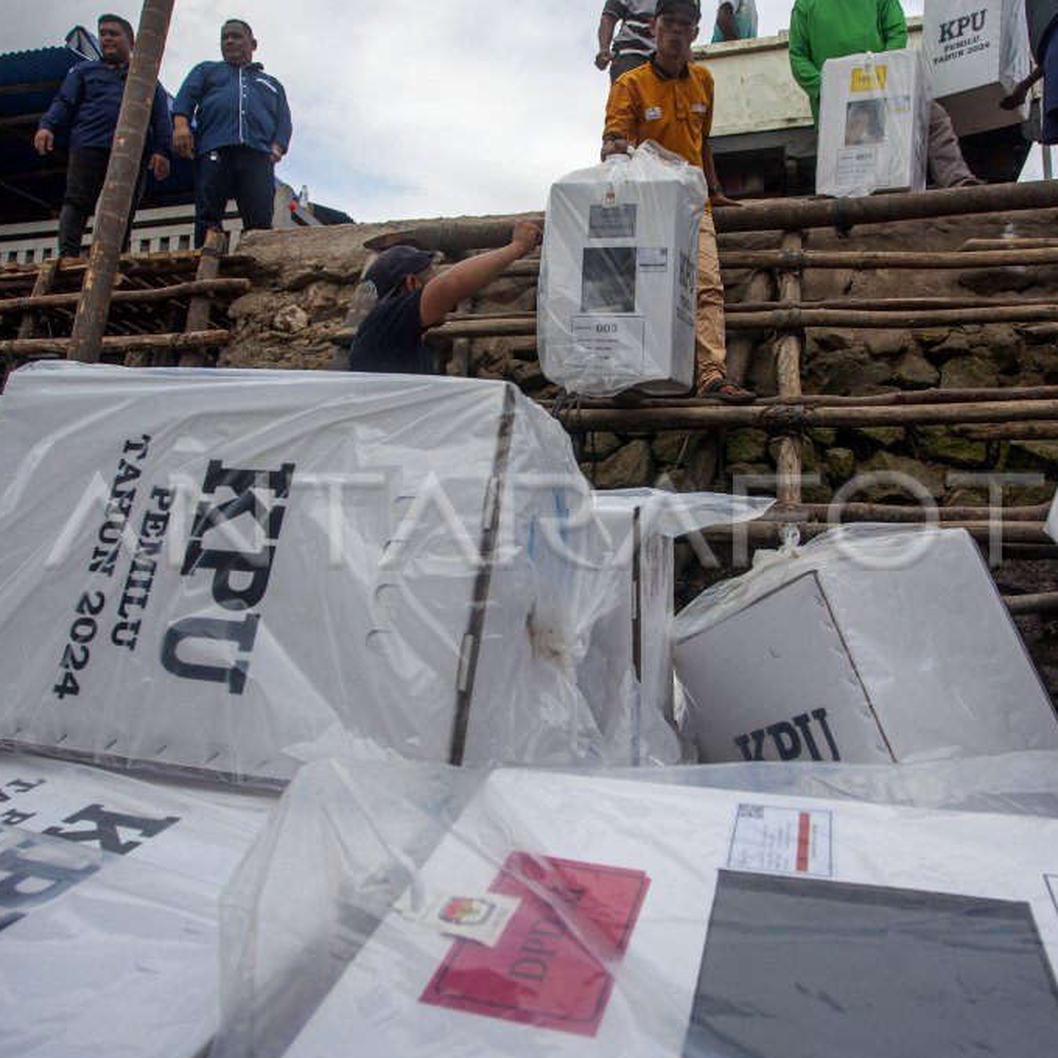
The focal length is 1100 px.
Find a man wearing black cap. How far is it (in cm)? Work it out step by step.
Pixel: (685, 134)
Edges: (655, 3), (722, 400)
Span in the image = sqrt((722 - 655)^2 + (400 - 3)^2) = 403 px
Actual span ≈ 149.4 cm
Distance = focal length * actual span / span in the image = 1100 * 149.4 / 403 = 407.8 cm
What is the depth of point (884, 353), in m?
3.927
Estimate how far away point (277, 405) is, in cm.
187.4
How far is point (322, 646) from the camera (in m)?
1.762
